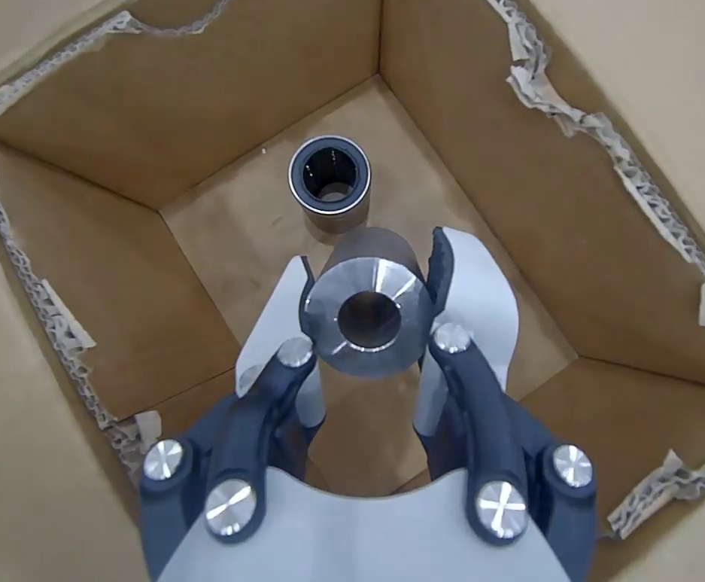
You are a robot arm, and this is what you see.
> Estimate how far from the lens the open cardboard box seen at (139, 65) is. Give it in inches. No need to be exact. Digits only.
7
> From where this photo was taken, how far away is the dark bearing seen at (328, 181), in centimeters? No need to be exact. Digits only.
26
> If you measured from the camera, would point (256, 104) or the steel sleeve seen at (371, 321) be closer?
steel sleeve seen at (371, 321)
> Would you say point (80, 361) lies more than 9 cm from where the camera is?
Yes.
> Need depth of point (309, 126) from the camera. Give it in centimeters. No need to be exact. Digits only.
29
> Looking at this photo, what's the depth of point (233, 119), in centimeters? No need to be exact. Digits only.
24
